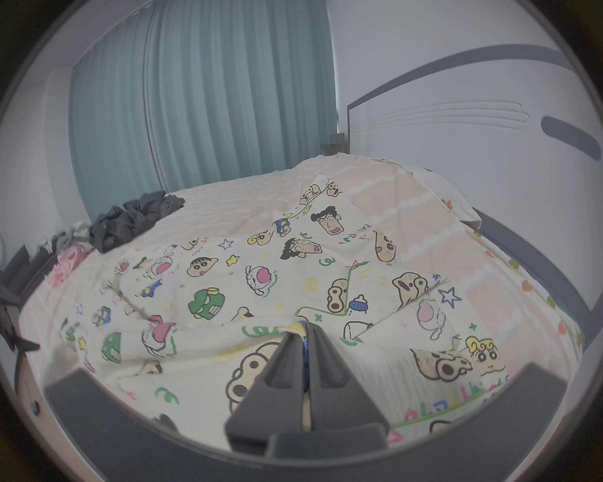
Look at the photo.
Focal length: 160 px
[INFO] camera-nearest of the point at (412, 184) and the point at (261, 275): point at (261, 275)
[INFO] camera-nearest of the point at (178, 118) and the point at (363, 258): point at (363, 258)
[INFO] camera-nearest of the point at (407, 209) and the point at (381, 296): point at (381, 296)
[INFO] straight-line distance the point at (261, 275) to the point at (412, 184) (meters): 0.30
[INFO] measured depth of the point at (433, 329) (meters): 0.12
